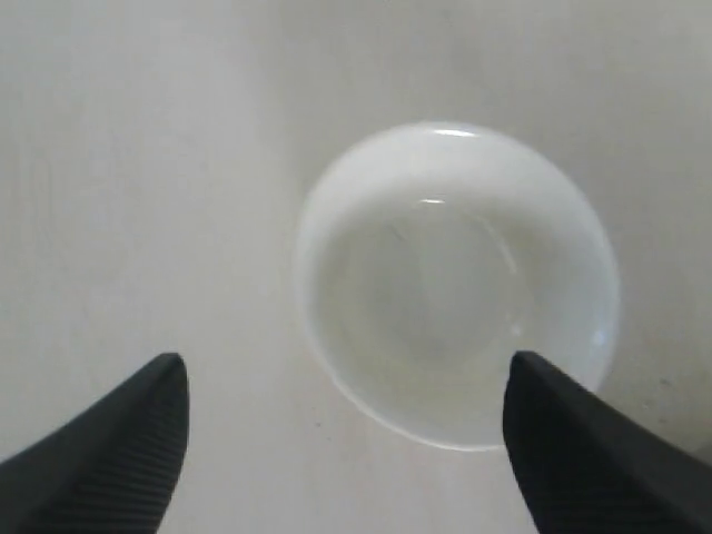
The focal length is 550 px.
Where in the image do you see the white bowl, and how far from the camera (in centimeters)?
(456,284), 26.5 centimeters

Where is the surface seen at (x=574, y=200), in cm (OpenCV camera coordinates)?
(10.6, -2.1, 26.6)

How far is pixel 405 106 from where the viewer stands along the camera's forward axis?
29.3cm

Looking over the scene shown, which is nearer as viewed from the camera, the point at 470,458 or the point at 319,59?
the point at 470,458

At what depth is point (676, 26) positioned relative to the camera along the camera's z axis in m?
0.33

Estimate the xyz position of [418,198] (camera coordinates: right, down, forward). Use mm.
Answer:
(32, -23, 274)

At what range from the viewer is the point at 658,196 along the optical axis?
0.29 metres

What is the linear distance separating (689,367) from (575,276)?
0.07 m

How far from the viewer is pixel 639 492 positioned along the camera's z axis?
0.230 feet

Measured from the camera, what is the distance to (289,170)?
0.28m

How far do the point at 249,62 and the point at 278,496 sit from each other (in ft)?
0.69

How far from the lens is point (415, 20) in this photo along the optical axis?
1.017 ft

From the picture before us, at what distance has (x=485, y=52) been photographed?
0.31 metres

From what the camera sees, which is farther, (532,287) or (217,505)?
(532,287)

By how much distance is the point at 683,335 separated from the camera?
26.9cm

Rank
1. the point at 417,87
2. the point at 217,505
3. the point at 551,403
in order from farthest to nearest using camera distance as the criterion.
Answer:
the point at 417,87 > the point at 217,505 > the point at 551,403

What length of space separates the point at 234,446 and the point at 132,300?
0.08 metres

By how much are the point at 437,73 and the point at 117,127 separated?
0.17 m
